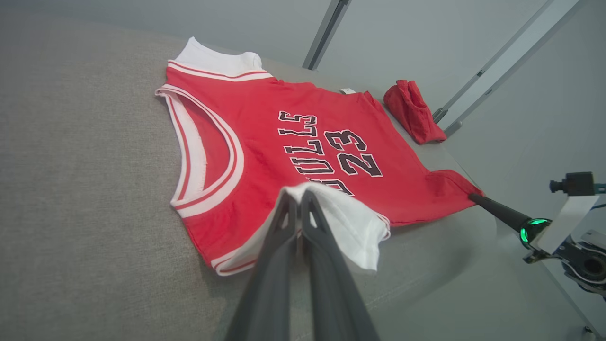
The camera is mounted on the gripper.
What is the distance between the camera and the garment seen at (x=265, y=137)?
~29.0 cm

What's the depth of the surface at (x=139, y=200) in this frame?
~19.3 cm

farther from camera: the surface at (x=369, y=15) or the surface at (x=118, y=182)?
the surface at (x=369, y=15)

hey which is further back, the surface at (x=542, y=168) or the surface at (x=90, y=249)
the surface at (x=542, y=168)

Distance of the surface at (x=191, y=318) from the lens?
~17.1 cm

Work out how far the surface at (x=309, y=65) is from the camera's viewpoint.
~85.4 cm

